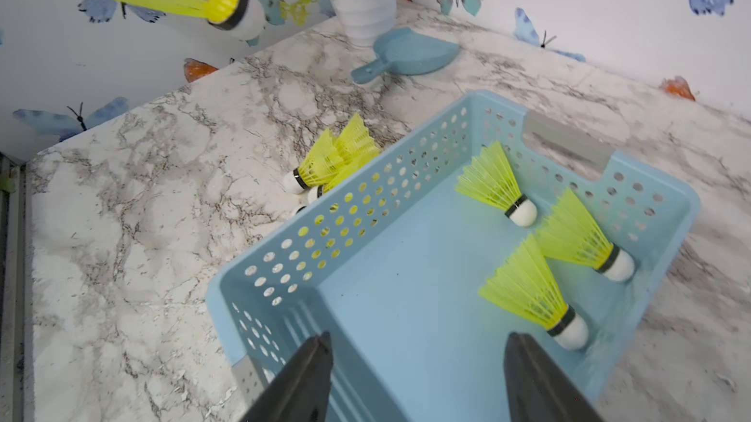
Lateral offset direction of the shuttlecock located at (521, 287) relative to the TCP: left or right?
The shuttlecock located at (521, 287)? right.

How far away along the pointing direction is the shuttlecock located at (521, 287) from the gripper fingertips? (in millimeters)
It's 116 millimeters.

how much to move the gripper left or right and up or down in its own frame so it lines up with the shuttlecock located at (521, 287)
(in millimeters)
It's 80 millimeters right and 89 millimeters down in the gripper's frame.

